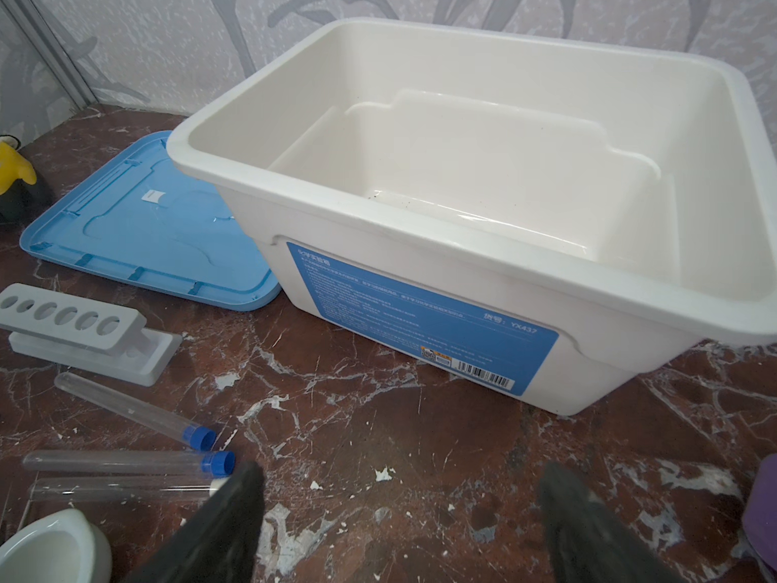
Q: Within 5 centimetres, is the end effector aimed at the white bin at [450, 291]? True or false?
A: True
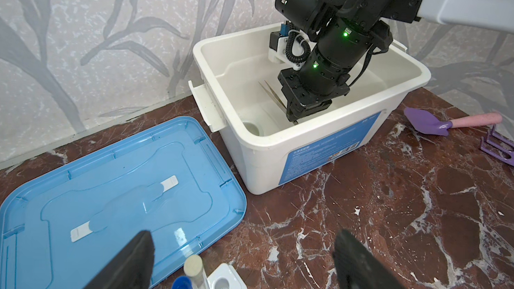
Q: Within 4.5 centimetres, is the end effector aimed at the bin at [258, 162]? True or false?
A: False
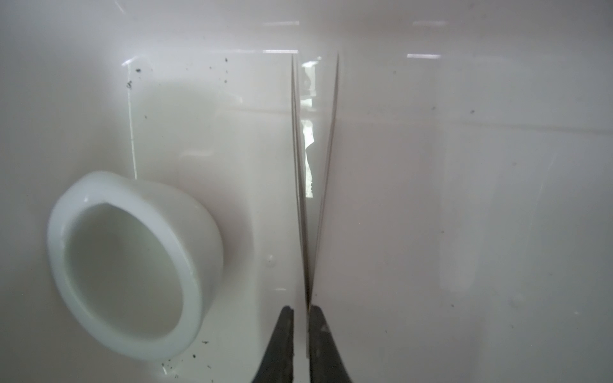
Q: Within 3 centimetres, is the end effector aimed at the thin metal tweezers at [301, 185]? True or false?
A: False
